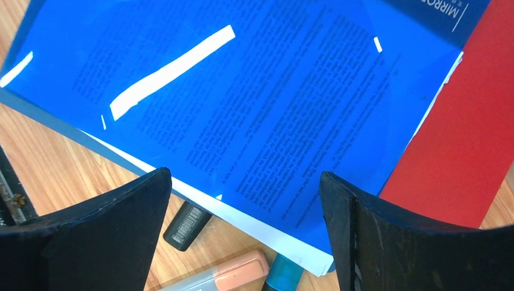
Input: If rows were numbered upward starting from the bottom edge, which of the black marker at (188,224) or the red folder at (467,139) would be in a lower-numbered row?
Options: the red folder | the black marker
Output: the black marker
Input: If the red folder at (467,139) and the black marker at (188,224) swapped places, which one would move rightward in the picture, the red folder at (467,139) or the black marker at (188,224)?
Options: the black marker | the red folder
Output: the black marker
Input: If this photo were flipped top-to-bottom, which side of the red folder at (467,139) would the black marker at (188,224) be on: left or right?
Options: left | right
Output: left
